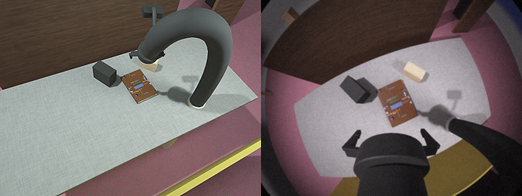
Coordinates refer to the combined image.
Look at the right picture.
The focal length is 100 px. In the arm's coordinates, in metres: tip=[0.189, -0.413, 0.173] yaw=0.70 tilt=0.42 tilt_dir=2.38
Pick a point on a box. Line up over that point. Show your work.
Box: pixel (354, 90)
Spot straight below the gripper: (393, 115)
Gap right in the picture ~ -0.147 m
Gap up in the picture ~ 0.105 m
Picture right, in the arm's axes = (cos(yaw), sin(yaw)) = (cos(0.70), sin(0.70)) = (0.765, 0.644)
Picture up, in the arm's axes = (-sin(yaw), cos(yaw)) = (-0.644, 0.765)
Move = gap right * picture right + gap up * picture up = -0.147 * (0.765, 0.644) + 0.105 * (-0.644, 0.765) = (-0.180, -0.014) m
New position = tip + move = (0.189, -0.413) + (-0.180, -0.014) = (0.009, -0.427) m
Length of the move = sqrt((-0.180)**2 + (-0.014)**2) = 0.181 m
Lined up to begin with (within 0.02 m)? 0.181 >= 0.02, so no
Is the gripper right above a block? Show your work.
Block: pixel (413, 72)
Spot straight below the gripper: (393, 115)
Gap right in the picture ~ 0.087 m
Gap up in the picture ~ 0.176 m
Picture right, in the arm's axes = (cos(yaw), sin(yaw)) = (cos(0.70), sin(0.70)) = (0.765, 0.644)
Picture up, in the arm's axes = (-sin(yaw), cos(yaw)) = (-0.644, 0.765)
Move = gap right * picture right + gap up * picture up = 0.087 * (0.765, 0.644) + 0.176 * (-0.644, 0.765) = (-0.047, 0.191) m
New position = tip + move = (0.189, -0.413) + (-0.047, 0.191) = (0.142, -0.222) m
Length of the move = sqrt((-0.047)**2 + 0.191**2) = 0.197 m
Lined up (within 0.02 m)? 0.197 >= 0.02, so no
